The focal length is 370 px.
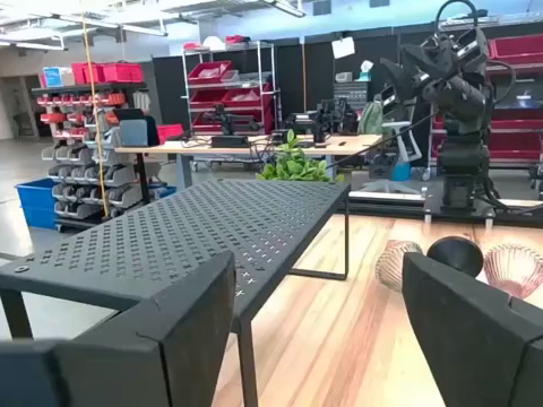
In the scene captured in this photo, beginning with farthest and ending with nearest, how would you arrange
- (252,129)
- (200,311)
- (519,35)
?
(519,35) > (252,129) > (200,311)

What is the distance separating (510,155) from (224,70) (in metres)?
3.584

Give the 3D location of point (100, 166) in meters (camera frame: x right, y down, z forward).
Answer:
(-1.235, -0.265, 2.694)

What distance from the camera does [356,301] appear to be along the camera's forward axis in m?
0.458

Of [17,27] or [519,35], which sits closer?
[519,35]

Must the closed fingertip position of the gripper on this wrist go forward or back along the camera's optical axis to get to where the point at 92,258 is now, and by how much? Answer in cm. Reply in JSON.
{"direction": "forward", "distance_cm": 19.5}

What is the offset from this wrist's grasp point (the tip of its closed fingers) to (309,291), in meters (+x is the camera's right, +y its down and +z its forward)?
(0.036, 0.098, 0.382)

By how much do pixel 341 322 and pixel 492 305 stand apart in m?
0.372

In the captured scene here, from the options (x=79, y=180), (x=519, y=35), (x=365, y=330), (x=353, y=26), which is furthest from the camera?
(x=353, y=26)

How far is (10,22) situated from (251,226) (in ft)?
20.935

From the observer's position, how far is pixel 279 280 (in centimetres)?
26.6

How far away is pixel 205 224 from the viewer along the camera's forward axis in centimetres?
36.5

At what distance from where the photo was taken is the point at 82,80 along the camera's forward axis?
2785mm

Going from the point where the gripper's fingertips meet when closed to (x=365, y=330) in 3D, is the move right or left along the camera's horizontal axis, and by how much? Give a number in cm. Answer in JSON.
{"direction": "right", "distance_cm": 9.1}

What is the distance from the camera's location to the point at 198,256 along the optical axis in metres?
0.295

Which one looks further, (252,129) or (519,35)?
(519,35)

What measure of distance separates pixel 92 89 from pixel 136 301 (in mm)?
2681

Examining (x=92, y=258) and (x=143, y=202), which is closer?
(x=92, y=258)

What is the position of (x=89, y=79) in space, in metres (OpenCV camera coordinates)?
(-1.237, -0.845, 2.547)

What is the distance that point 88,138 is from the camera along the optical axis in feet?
9.434

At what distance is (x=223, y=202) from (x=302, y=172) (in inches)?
10.21

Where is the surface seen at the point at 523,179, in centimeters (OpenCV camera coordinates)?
(274.9, -26.5, 384.6)

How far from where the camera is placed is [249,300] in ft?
0.756

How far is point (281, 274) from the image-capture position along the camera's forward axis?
26.9 cm

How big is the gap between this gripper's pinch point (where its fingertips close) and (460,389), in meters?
0.046

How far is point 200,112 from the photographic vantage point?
5.109 metres

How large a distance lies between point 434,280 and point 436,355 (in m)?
0.018
